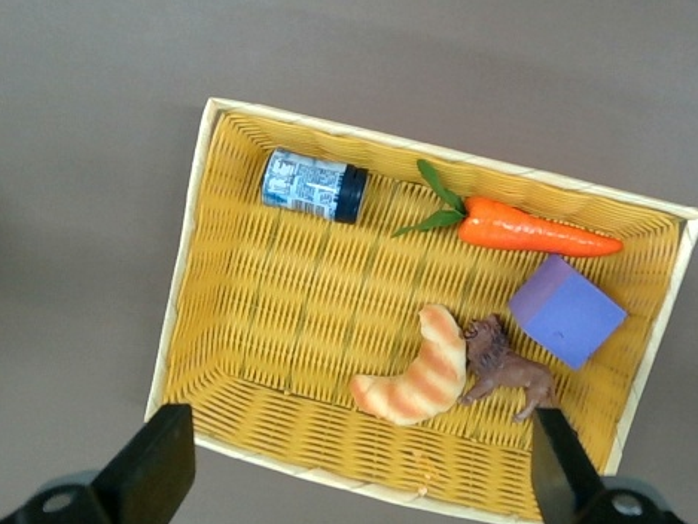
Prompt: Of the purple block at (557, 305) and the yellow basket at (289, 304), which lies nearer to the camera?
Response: The purple block, by the look of it.

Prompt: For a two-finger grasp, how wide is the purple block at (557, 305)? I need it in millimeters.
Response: Around 76mm across.

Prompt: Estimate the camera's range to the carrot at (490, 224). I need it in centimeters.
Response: The camera is 46.3cm from the carrot at (490, 224).

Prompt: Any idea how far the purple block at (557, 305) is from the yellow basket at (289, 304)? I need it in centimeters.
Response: Roughly 23.3cm in a straight line.

